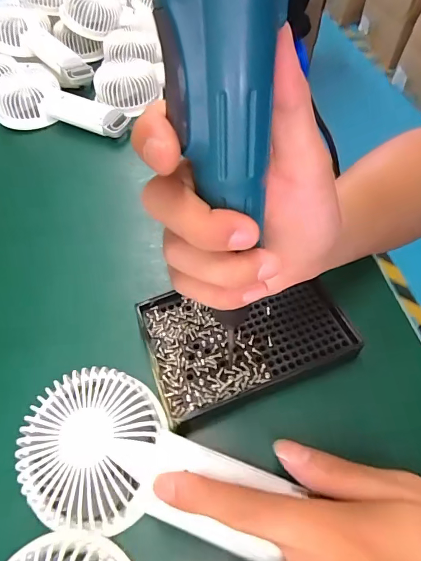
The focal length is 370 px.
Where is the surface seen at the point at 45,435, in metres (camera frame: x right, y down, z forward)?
(-0.093, 0.085, 0.209)

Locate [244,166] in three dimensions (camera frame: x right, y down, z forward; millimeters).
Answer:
(13, -46, 145)

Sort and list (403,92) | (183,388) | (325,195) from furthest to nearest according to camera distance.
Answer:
1. (403,92)
2. (183,388)
3. (325,195)

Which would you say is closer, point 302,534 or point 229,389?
point 302,534

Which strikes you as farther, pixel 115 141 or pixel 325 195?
pixel 115 141

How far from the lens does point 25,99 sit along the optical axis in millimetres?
403

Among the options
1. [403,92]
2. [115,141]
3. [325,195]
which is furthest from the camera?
[403,92]

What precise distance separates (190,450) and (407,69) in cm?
189.2

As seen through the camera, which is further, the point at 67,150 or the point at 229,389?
the point at 67,150

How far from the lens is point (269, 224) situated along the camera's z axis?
0.599 ft

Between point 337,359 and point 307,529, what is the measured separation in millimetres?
111

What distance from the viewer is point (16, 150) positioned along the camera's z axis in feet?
1.322

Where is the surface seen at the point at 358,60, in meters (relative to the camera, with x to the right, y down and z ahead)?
(0.603, -0.906, 1.488)

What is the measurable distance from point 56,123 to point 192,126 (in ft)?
1.196

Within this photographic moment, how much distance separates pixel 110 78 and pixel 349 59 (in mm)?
1411

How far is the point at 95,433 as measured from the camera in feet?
0.693

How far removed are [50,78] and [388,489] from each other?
0.500 m

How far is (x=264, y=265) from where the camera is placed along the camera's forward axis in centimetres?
16.8

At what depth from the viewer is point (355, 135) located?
1.670m

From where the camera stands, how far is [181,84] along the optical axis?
0.125 metres

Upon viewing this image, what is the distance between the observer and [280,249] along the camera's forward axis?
191 mm

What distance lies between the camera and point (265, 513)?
19.3 cm

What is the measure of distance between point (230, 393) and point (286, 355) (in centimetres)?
4.8
